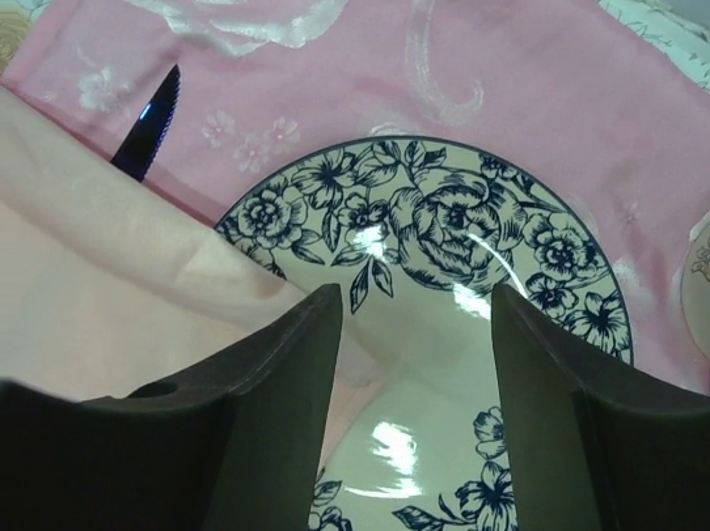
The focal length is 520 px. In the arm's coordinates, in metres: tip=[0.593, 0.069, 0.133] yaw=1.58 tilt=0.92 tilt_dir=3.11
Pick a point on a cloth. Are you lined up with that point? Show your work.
Cloth: pixel (318, 29)
Spot straight below the gripper: (406, 280)
Gap right in the picture ~ -0.044 m
Gap up in the picture ~ 0.122 m
Picture right, in the arm's axes = (cos(yaw), sin(yaw)) = (cos(1.58), sin(1.58)) = (-0.009, 1.000)
Picture up, in the arm's axes = (-sin(yaw), cos(yaw)) = (-1.000, -0.009)
Move = gap right * picture right + gap up * picture up = -0.044 * (-0.009, 1.000) + 0.122 * (-1.000, -0.009) = (-0.122, -0.045) m
Target = tip + move = (0.593, 0.069) + (-0.122, -0.045) = (0.471, 0.024) m
Length of the move = sqrt((-0.122)**2 + (-0.045)**2) = 0.130 m
Lined up (within 0.02 m)? 0.130 >= 0.02, so no
